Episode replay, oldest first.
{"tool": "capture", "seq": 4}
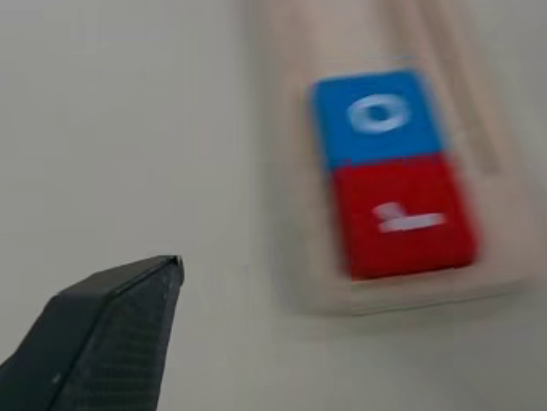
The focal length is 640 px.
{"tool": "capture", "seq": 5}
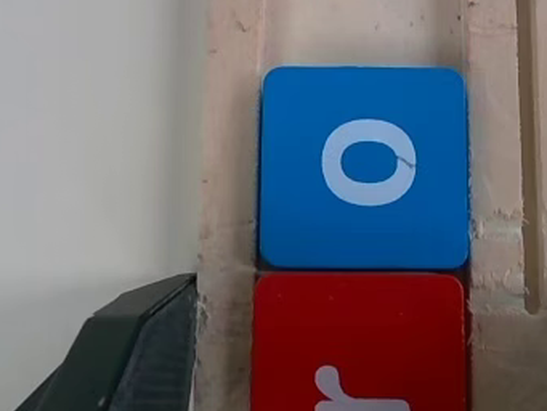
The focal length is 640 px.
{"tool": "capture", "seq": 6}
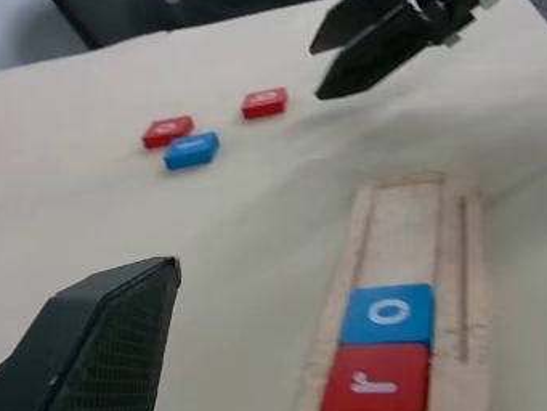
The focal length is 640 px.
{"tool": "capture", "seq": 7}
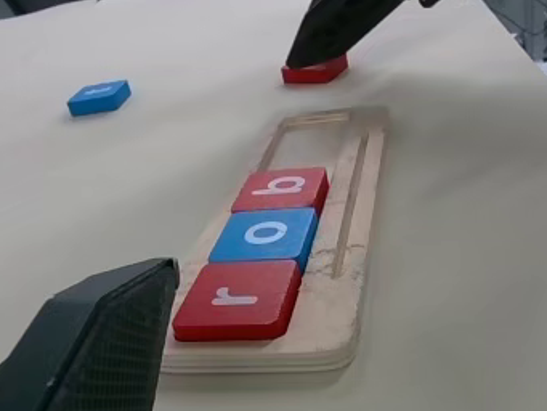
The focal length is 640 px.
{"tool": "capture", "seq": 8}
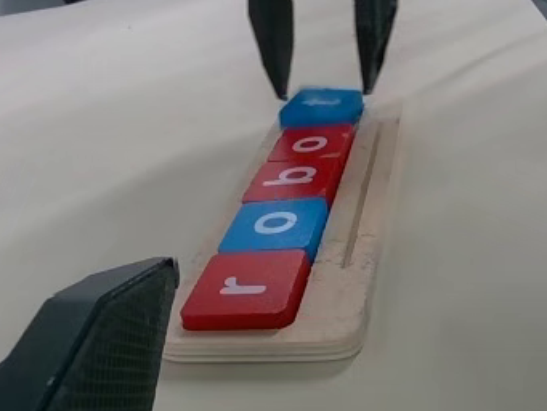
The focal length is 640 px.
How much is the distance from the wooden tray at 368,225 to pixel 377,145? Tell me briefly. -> ~6.2 cm
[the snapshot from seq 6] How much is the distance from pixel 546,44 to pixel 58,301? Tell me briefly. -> About 42.1 cm apart.
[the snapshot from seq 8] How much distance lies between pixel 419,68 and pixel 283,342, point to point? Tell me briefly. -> Close to 22.0 cm.
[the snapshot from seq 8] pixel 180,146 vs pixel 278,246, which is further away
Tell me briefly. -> I think pixel 180,146.
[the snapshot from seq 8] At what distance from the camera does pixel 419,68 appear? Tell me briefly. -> Roughly 33.9 cm from the viewpoint.
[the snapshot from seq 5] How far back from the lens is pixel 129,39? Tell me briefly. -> It's 12.4 cm away.
